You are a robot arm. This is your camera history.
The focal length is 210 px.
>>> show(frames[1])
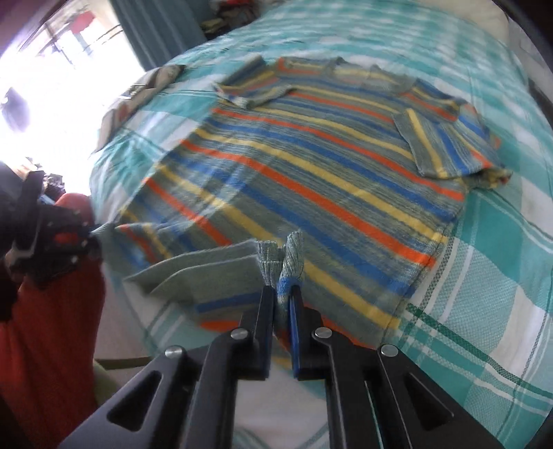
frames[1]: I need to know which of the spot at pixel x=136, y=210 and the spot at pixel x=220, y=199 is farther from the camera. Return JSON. {"estimate": "spot at pixel x=136, y=210"}
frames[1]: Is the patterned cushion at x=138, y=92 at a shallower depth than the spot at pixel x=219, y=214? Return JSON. {"estimate": false}
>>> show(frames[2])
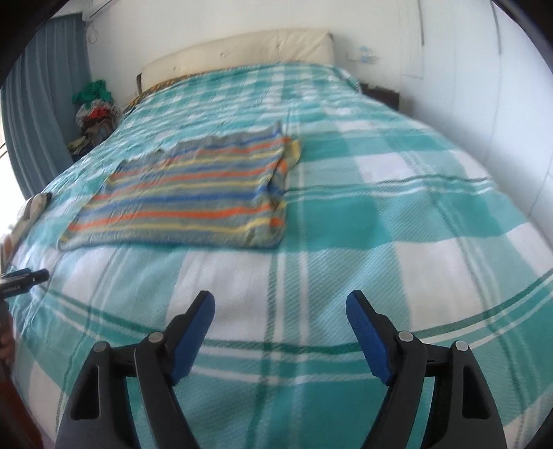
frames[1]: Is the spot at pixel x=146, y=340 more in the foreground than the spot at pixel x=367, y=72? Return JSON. {"estimate": true}
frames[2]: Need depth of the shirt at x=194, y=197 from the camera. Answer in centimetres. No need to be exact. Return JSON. {"estimate_cm": 23}
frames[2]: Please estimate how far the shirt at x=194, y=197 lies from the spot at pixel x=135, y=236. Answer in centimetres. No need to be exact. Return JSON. {"estimate_cm": 8}
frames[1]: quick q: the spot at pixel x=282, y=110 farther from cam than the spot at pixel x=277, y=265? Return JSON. {"estimate": true}
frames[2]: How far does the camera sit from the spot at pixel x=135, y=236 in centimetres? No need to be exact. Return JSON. {"estimate_cm": 19}
